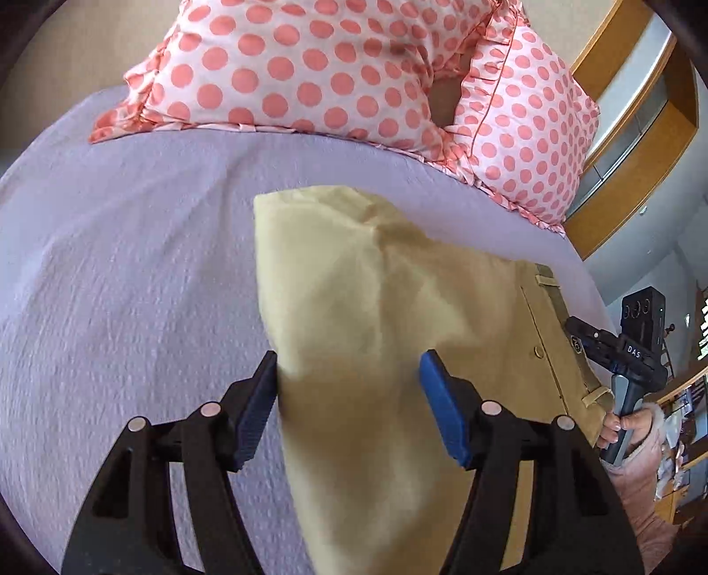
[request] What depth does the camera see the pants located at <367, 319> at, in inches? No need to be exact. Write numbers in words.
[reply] five inches
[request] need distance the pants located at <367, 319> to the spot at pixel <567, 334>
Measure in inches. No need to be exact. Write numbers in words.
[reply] ten inches
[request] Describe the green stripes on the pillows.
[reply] The pillows have reddish-pink polka dots on a pale background, not green stripes.
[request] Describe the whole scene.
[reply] A khaki garment lies on a bed with a lilac sheet, with spotted pillows along the far side. Black gripper fingers reach in from the bottom, and at the right a person's hand holds another black gripper device near the garment. Wooden furniture and part of the room are visible in the background.
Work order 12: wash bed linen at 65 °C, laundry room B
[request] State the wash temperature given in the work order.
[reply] 65 °C
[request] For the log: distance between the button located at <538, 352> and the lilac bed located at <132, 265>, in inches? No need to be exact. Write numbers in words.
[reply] twelve inches
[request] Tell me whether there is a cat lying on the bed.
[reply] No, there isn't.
